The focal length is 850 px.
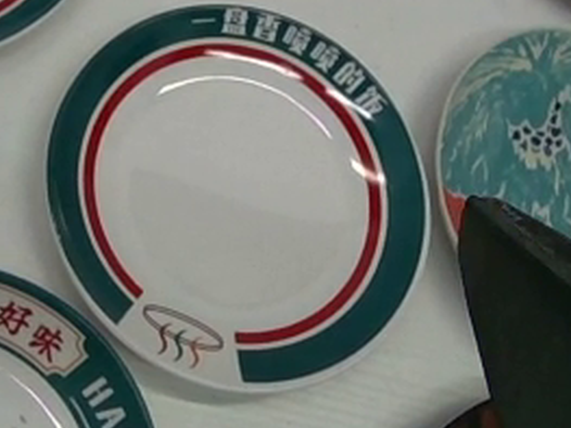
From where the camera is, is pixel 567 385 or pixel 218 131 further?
pixel 218 131

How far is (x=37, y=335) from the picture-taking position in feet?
1.210

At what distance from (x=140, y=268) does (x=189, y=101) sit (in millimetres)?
92

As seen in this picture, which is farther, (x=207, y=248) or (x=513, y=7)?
(x=513, y=7)

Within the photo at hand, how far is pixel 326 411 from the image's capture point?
422 mm

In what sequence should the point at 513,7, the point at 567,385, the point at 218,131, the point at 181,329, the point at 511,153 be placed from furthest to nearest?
1. the point at 513,7
2. the point at 511,153
3. the point at 218,131
4. the point at 181,329
5. the point at 567,385

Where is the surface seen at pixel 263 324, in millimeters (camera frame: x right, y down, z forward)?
(-11, 52, 415)

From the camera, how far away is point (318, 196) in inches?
17.58

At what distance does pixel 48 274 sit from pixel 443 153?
217 mm

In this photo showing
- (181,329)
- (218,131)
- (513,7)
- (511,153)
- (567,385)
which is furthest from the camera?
(513,7)

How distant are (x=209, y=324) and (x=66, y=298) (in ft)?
0.222

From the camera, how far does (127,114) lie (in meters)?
0.418

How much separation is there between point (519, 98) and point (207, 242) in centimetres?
21.6

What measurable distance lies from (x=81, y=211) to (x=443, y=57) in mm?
243

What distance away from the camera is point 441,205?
1.555 ft

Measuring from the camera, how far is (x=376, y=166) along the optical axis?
0.459m

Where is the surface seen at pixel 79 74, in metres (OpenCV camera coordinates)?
(-0.101, -0.068, 0.404)

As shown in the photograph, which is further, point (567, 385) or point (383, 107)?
point (383, 107)

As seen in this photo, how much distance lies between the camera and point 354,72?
0.461 meters

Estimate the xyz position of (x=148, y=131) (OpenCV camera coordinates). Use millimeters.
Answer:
(-69, -42, 421)

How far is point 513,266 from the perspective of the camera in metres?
0.126

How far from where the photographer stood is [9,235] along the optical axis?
15.24 inches

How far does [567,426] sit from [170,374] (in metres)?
0.307
